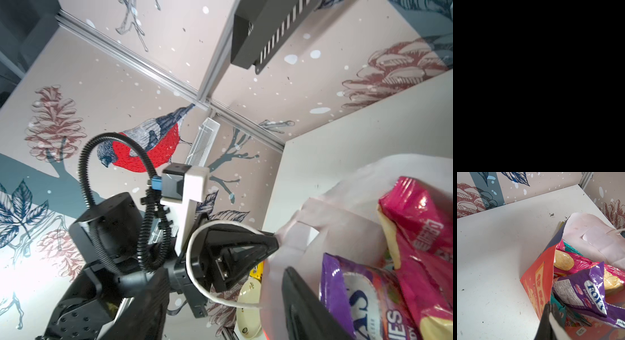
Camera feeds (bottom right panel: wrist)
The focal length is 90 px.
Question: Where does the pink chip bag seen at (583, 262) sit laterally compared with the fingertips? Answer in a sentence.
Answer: Seen from the wrist camera, the pink chip bag seen at (583, 262) is offset from the fingertips by 0.070 m right.

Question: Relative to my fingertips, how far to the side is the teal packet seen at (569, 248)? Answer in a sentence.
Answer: To be in line with the teal packet seen at (569, 248), the fingertips should slide 0.049 m right.

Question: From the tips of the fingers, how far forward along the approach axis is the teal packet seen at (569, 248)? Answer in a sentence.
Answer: The axial distance from the jaws to the teal packet seen at (569, 248) is 0.143 m.

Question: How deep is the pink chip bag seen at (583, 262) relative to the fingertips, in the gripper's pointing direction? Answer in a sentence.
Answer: The axial distance from the jaws to the pink chip bag seen at (583, 262) is 0.103 m.

